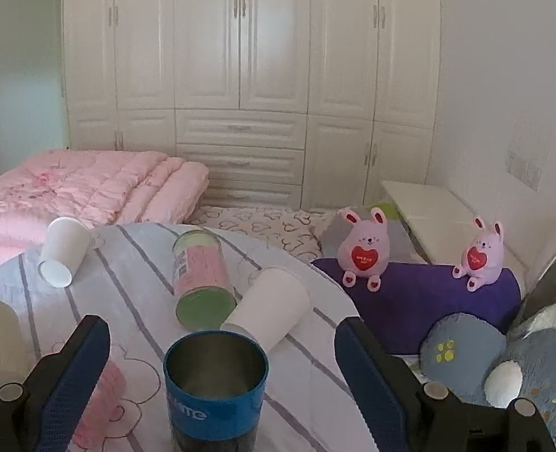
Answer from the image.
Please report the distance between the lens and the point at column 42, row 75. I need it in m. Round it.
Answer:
2.4 meters
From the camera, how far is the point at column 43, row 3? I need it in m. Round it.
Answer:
2.1 meters
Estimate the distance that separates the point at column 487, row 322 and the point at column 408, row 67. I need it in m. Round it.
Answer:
1.6 meters
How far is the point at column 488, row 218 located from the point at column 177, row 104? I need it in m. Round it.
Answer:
1.8 meters
